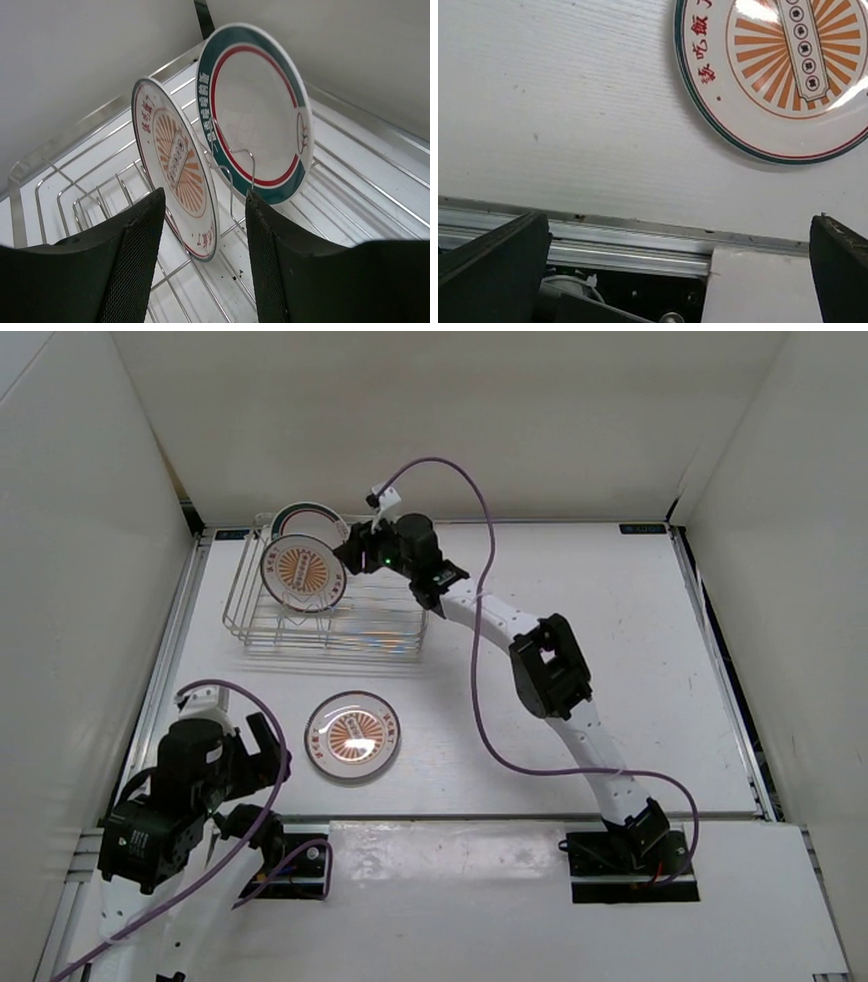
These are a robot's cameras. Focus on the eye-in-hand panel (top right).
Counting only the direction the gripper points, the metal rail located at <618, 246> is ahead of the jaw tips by 86 millimetres.
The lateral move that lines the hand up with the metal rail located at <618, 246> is 47 millimetres left.
